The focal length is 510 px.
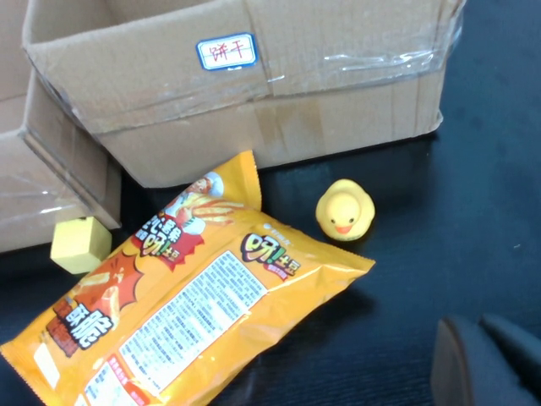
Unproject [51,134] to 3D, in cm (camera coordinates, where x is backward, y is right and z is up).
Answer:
(-38.5, -16.2, 6.0)

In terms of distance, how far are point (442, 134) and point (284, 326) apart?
0.233m

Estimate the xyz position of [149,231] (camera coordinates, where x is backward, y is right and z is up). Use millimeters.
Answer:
(-396, -92, -13)

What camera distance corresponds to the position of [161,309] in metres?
0.355

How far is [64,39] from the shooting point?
0.331 m

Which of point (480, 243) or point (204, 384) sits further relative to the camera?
point (480, 243)

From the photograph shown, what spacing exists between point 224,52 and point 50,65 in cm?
11.5

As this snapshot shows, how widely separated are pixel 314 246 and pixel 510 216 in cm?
16.5

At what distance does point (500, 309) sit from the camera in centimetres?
37.8

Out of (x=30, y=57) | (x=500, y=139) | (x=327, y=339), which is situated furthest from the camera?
(x=500, y=139)

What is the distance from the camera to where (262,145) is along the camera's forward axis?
1.461 feet

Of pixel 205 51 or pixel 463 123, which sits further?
pixel 463 123

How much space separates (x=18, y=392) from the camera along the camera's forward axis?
41.7 cm

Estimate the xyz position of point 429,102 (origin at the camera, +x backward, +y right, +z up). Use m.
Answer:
(-0.417, 0.130, 0.090)

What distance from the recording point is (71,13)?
407 mm

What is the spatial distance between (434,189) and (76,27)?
32.1 centimetres

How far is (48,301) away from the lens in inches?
17.90

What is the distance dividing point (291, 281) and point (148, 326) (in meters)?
0.102

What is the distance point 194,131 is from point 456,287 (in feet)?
0.781

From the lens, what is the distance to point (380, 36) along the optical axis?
1.121 ft

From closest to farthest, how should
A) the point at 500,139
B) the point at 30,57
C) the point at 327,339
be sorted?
the point at 30,57
the point at 327,339
the point at 500,139

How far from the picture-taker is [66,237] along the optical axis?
44.7 cm

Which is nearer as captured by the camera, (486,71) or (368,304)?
(368,304)
